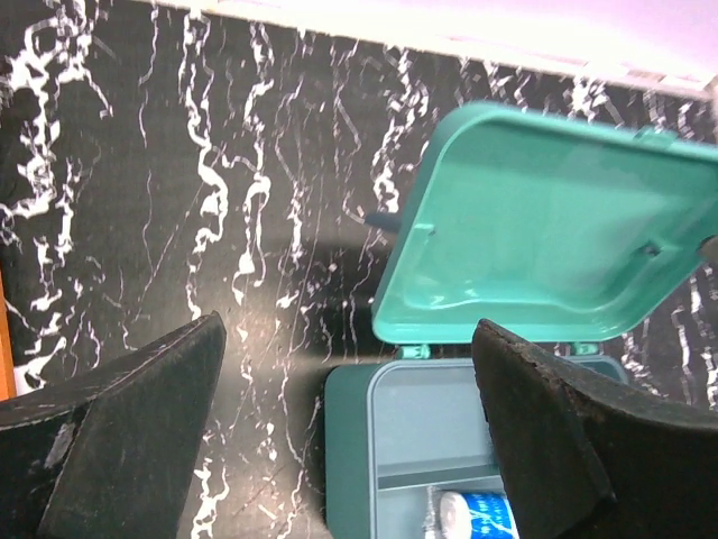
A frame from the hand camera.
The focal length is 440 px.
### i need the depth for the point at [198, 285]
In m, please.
0.376

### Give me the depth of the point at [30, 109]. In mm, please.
360

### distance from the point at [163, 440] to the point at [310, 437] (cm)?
29.8

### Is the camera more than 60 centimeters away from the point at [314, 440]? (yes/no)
No

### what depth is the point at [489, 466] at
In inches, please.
12.1

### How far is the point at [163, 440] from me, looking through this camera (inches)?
4.1

